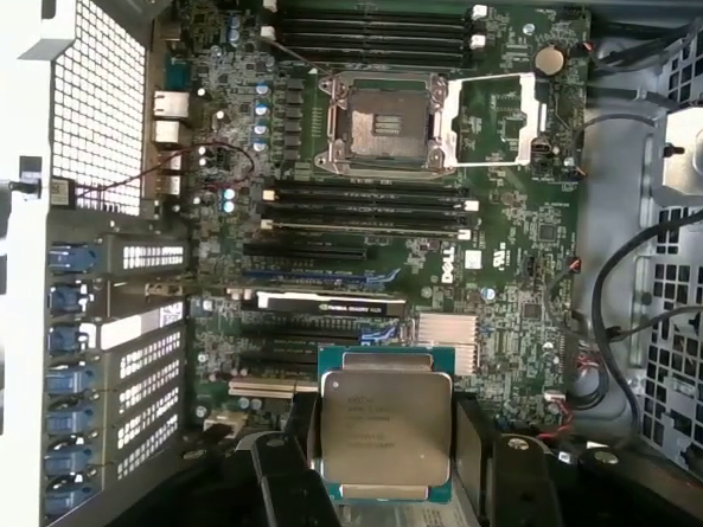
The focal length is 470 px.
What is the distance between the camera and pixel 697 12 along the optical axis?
1.112 feet

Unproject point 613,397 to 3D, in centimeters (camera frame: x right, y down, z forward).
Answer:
(19.7, 10.1, 35.0)

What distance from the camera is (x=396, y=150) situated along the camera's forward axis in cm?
34.2

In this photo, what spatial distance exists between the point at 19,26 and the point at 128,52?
82mm

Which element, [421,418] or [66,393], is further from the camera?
[66,393]

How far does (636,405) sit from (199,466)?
32.3 centimetres

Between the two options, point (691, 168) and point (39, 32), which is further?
point (691, 168)

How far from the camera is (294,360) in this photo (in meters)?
0.349

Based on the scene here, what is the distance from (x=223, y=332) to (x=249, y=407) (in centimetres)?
6.0

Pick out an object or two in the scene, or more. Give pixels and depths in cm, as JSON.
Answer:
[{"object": "cpu", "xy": [385, 424], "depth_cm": 15.4}]

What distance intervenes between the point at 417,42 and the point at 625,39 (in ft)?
0.530

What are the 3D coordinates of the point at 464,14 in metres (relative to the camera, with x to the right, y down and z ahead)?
(0.081, -0.180, 0.337)

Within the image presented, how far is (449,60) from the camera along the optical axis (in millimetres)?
337

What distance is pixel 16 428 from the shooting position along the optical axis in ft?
0.665

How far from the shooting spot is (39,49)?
0.668 feet

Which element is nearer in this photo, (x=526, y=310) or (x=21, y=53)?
(x=21, y=53)

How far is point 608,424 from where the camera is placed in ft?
1.164

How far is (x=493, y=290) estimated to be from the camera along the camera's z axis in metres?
0.346
